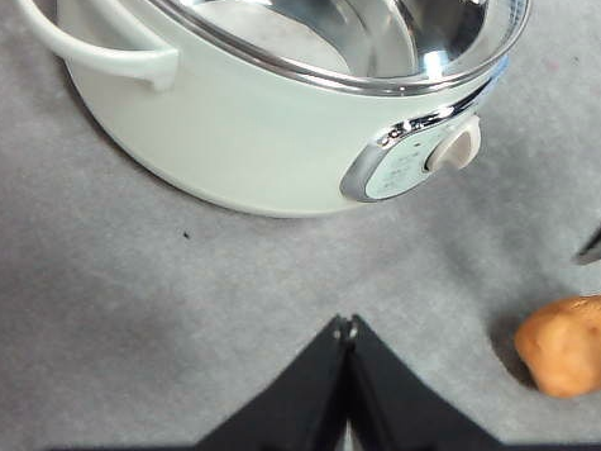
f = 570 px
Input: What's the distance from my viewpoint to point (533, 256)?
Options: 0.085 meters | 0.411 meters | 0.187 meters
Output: 0.411 meters
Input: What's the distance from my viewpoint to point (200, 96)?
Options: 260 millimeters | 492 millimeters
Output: 260 millimeters
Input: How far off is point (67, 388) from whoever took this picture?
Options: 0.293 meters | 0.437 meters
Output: 0.293 meters
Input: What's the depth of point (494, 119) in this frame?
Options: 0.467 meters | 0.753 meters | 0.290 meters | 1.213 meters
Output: 0.467 meters
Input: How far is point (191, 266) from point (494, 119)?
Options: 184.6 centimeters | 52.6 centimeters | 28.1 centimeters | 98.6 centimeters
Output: 28.1 centimeters
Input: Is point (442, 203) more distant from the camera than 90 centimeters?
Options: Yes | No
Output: No
